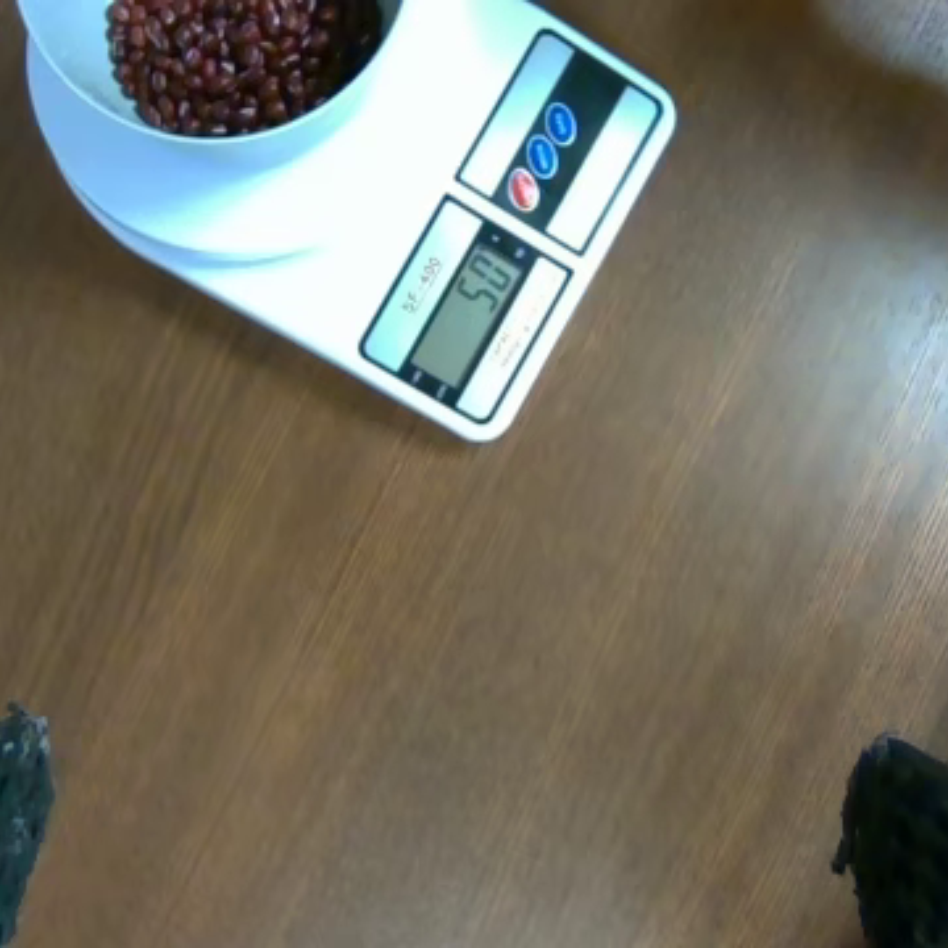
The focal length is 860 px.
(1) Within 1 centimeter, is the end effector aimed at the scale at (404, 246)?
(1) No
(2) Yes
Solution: (1)
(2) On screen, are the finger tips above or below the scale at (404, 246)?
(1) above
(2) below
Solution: (2)
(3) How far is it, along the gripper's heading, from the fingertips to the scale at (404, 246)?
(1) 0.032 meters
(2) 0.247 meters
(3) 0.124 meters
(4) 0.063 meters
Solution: (2)
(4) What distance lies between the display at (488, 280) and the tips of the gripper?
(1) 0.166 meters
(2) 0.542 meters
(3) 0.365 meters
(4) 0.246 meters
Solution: (4)
